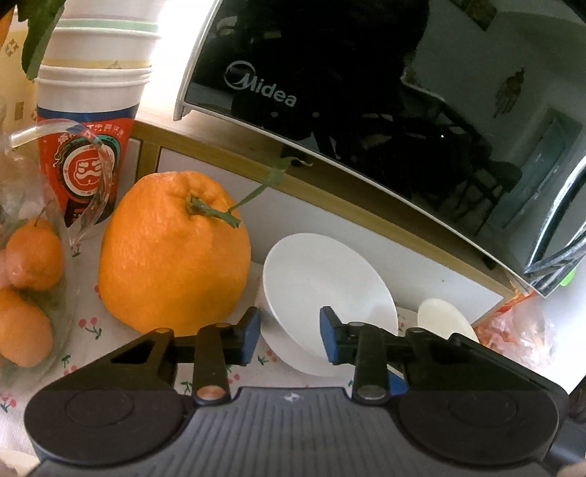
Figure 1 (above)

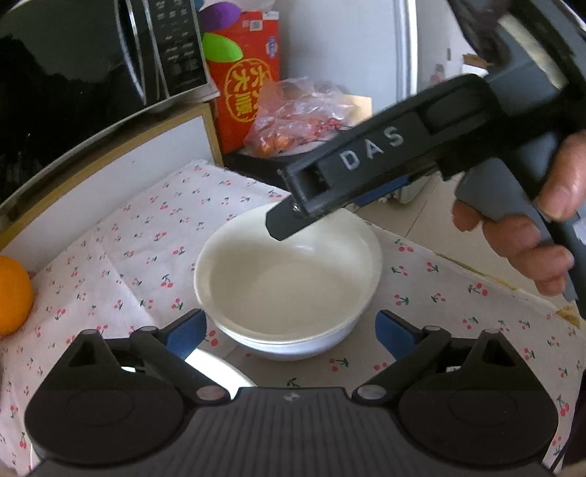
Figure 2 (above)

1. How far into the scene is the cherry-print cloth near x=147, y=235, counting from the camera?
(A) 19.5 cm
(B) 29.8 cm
(B) 29.8 cm
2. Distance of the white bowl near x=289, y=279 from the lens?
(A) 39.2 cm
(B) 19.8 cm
(B) 19.8 cm
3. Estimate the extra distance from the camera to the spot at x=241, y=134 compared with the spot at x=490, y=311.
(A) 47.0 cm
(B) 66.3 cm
(A) 47.0 cm
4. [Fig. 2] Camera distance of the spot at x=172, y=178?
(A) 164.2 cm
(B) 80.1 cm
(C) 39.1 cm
(C) 39.1 cm
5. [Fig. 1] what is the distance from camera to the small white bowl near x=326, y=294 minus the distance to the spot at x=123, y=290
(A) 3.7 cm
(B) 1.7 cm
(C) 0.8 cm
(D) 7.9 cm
(D) 7.9 cm
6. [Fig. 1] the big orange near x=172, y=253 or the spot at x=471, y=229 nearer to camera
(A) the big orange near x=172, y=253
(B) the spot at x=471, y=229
(A) the big orange near x=172, y=253
